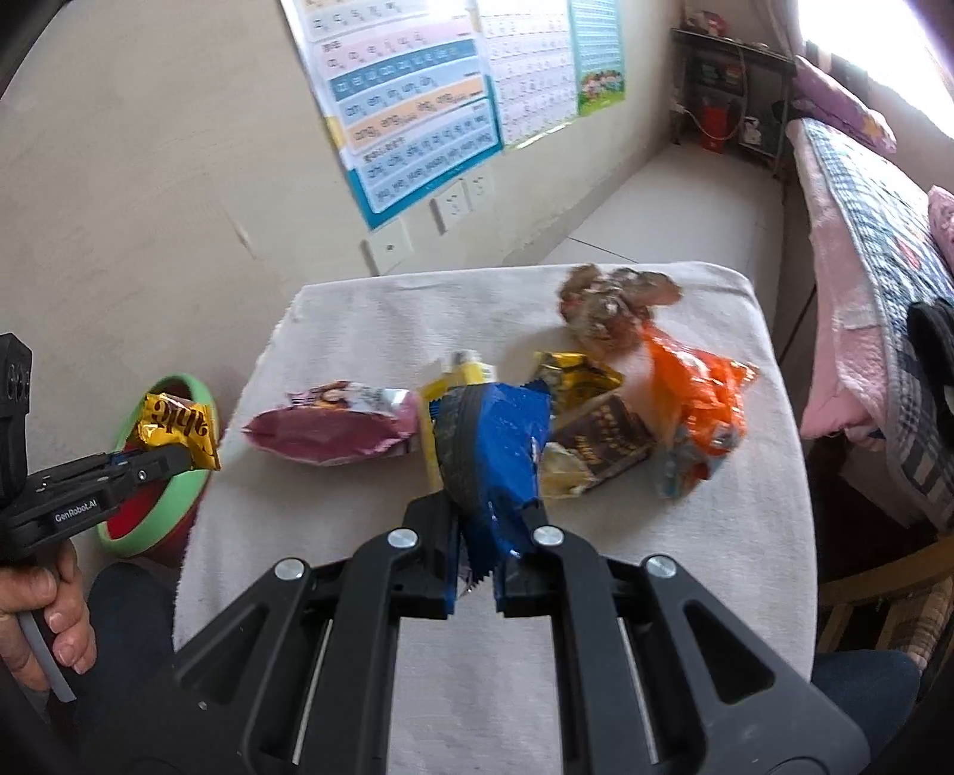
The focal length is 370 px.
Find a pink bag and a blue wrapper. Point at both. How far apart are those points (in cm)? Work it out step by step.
Pink bag: pixel (340, 430), depth ≈ 24.9 cm
Blue wrapper: pixel (495, 453), depth ≈ 9.2 cm
Offset across the image ≈ 10.3 cm
Depth offset = 24.9 - 9.2 = 15.7 cm
Total distance = sqrt(offset across the image^2 + depth offset^2) = sqrt(10.3^2 + 15.7^2) = 18.8 cm
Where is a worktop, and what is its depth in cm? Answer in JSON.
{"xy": [477, 676], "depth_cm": 17.4}
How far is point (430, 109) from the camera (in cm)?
54.4
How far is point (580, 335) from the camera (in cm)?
28.7
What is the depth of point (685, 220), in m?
1.107
